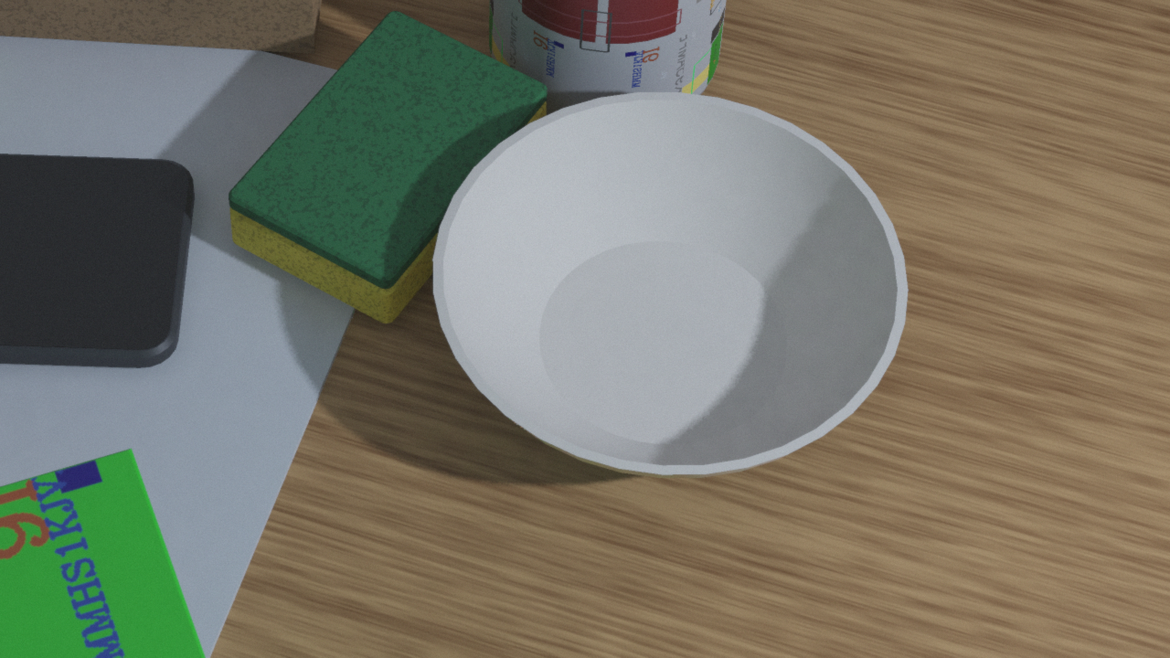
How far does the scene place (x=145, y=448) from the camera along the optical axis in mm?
838

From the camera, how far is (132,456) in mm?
625

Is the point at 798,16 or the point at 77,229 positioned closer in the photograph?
the point at 77,229

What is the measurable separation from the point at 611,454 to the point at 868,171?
0.472ft

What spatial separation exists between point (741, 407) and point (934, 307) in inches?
2.86

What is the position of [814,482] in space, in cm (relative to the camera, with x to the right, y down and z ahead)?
(6.7, 4.4, 84.3)

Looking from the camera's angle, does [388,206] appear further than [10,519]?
Yes

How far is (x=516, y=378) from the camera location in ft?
2.77

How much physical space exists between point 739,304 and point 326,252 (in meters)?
0.12

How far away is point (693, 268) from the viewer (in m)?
0.88

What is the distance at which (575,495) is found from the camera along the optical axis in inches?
32.96

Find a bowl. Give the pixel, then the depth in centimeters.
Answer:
[670,284], 87.7 centimeters

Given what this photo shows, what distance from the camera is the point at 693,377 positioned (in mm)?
858

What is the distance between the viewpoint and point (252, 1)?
2.975 ft

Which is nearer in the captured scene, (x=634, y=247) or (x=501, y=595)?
(x=501, y=595)

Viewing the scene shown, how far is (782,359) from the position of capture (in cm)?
86.3

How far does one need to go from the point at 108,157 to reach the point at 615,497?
19.2 cm

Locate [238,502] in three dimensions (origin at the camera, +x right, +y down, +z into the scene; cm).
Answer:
(-9.9, 4.9, 82.9)
